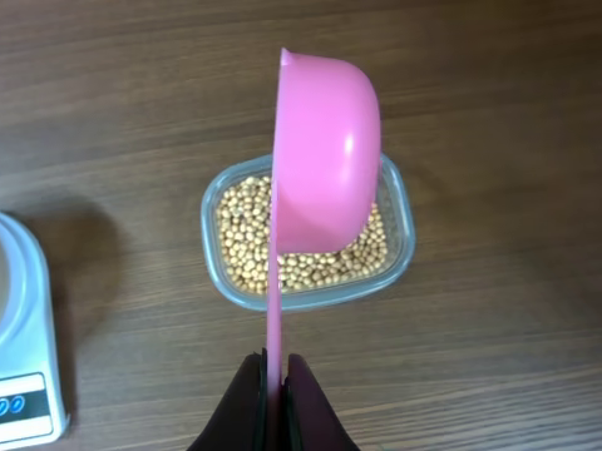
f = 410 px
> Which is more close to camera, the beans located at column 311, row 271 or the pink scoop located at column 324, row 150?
The pink scoop
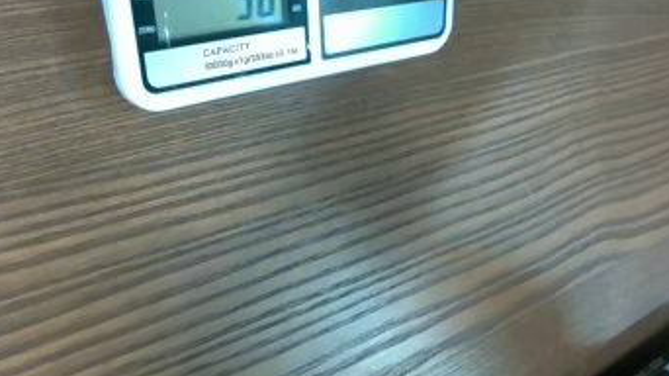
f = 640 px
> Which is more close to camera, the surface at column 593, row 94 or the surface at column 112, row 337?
The surface at column 112, row 337
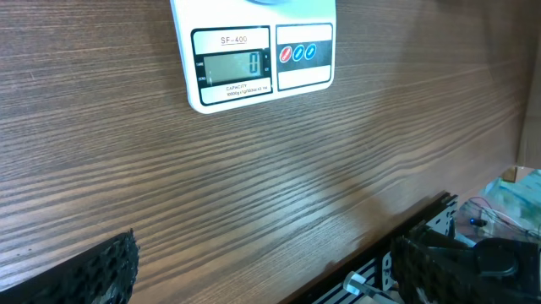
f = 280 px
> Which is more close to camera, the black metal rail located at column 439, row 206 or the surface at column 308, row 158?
The surface at column 308, row 158
